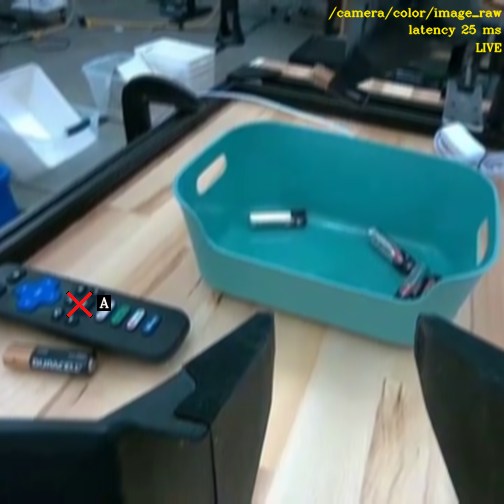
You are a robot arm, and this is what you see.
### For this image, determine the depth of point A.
~10.8 inches

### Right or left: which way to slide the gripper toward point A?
left

